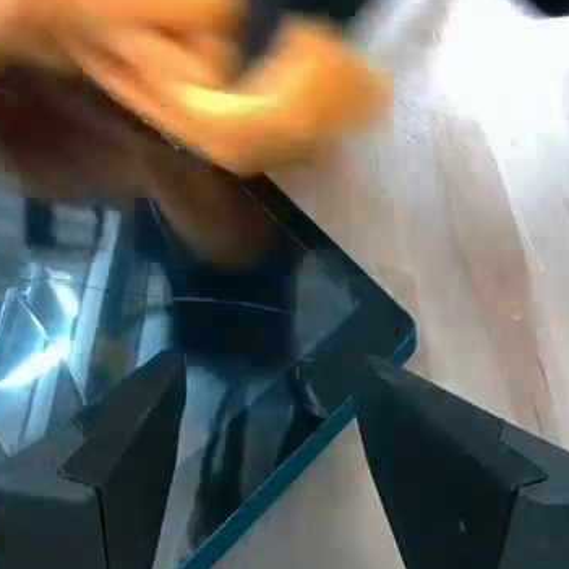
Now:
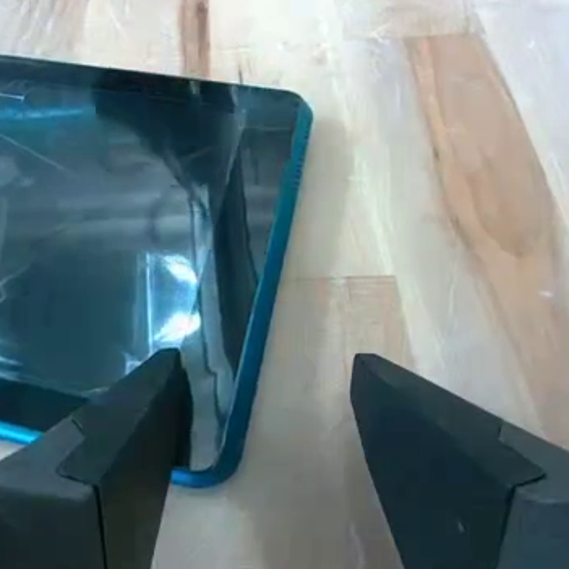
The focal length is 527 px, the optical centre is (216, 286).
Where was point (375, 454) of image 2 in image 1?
on the gripper
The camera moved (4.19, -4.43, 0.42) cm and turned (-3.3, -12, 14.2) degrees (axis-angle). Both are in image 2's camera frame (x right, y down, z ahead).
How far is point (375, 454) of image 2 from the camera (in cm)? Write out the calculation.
In image 1: it moves with the camera, so can't triangulate
Depth ≈ 9.5 cm
